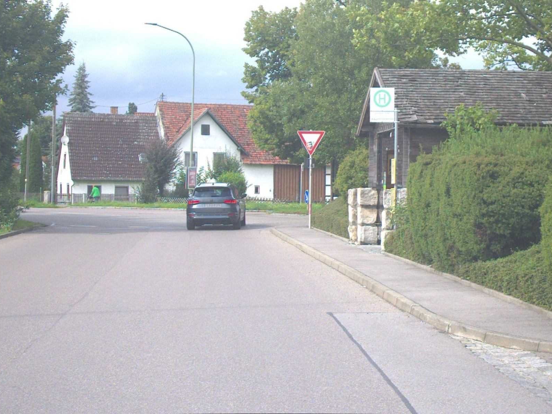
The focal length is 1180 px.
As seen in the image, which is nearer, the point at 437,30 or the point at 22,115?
the point at 437,30

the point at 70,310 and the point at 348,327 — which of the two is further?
the point at 70,310

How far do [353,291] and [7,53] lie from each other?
76.7 ft

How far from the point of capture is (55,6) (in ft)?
134

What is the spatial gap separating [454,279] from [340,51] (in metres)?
19.7

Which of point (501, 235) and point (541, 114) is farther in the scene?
point (541, 114)

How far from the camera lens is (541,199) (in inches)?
582

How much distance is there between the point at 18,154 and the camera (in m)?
42.3

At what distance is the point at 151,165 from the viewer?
3022 inches

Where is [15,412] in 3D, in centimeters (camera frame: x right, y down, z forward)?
(-176, 138, 798)

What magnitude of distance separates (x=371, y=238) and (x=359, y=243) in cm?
80

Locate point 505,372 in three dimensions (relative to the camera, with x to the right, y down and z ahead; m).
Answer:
(1.89, 1.35, 9.74)

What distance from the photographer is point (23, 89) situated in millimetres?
37111

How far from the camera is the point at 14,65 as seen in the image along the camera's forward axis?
37472 mm

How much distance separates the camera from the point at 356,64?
36.9 meters

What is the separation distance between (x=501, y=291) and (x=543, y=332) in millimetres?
3295

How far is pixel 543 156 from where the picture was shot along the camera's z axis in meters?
15.4

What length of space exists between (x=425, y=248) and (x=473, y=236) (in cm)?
364

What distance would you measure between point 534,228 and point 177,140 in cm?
6270

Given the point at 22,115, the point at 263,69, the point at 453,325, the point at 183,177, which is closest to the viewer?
the point at 453,325

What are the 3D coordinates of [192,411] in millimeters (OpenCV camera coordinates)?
(-570, 1388, 8078)

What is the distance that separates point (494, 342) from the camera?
444 inches

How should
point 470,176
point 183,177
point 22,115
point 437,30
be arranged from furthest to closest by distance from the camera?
point 183,177 → point 22,115 → point 437,30 → point 470,176
